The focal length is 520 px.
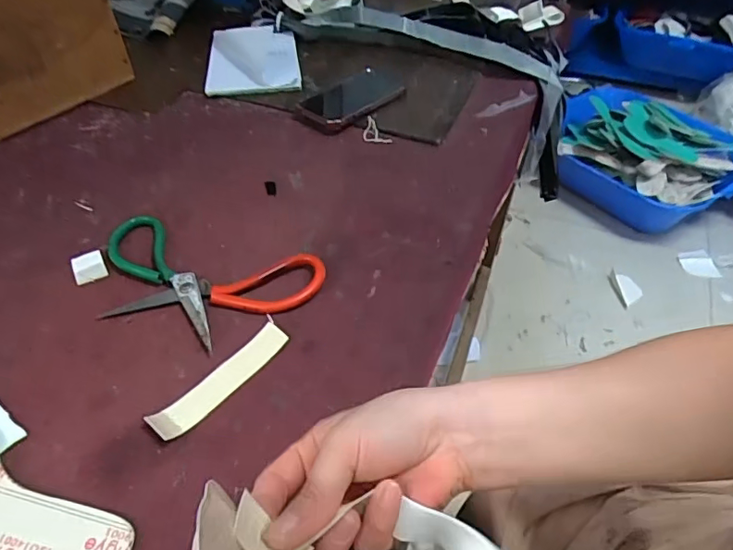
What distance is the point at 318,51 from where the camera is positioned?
0.805 meters

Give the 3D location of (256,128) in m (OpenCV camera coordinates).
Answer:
(-0.140, -0.188, 0.671)

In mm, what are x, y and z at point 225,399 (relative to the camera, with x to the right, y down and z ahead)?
(-107, 95, 398)

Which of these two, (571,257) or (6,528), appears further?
(571,257)

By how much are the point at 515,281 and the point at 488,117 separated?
31.12 inches

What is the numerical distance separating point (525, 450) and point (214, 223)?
38.8 cm

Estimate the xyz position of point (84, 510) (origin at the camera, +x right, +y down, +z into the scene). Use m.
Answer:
(-0.181, 0.151, 0.337)

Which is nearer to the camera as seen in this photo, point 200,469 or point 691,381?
point 691,381

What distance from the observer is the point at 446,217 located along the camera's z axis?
0.559 m

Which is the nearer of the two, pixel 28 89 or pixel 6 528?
pixel 6 528

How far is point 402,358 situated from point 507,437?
0.521 ft

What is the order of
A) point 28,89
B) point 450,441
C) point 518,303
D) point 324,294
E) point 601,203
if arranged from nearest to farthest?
point 450,441
point 324,294
point 28,89
point 518,303
point 601,203

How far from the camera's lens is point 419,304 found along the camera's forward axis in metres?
0.467

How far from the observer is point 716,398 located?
0.272m

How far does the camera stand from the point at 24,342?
43.5cm

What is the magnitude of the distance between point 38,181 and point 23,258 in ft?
0.394

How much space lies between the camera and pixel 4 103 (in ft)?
2.043

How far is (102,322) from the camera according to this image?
0.452 meters

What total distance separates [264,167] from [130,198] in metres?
0.148

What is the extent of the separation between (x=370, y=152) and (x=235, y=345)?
0.303 m

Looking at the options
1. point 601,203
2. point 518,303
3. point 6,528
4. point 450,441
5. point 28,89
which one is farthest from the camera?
point 601,203

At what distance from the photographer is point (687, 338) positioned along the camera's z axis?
0.303 metres

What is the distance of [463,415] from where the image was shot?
0.895 ft
